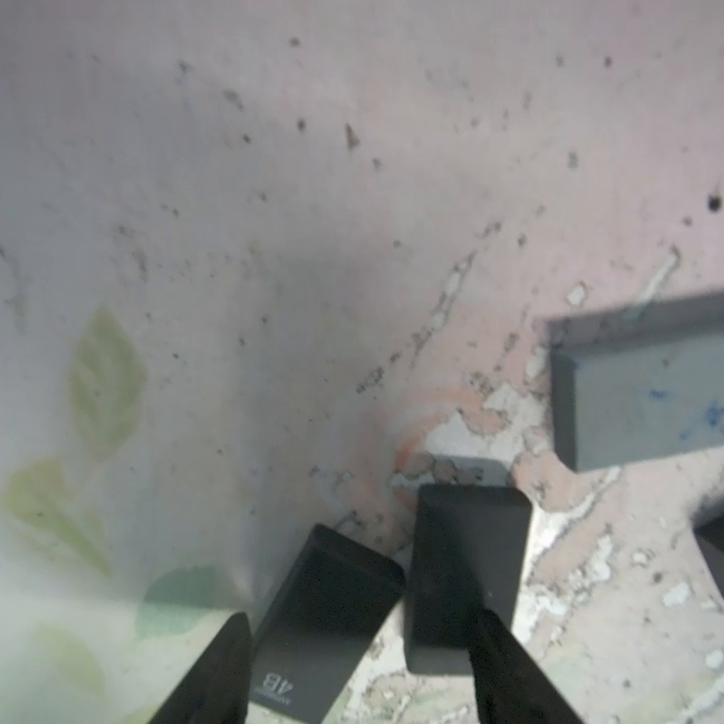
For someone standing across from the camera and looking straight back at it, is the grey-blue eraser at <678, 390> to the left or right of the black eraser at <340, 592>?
Left.
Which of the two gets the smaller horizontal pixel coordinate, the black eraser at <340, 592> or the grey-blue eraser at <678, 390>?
The black eraser.
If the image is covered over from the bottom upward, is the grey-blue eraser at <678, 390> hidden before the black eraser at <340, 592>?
No.
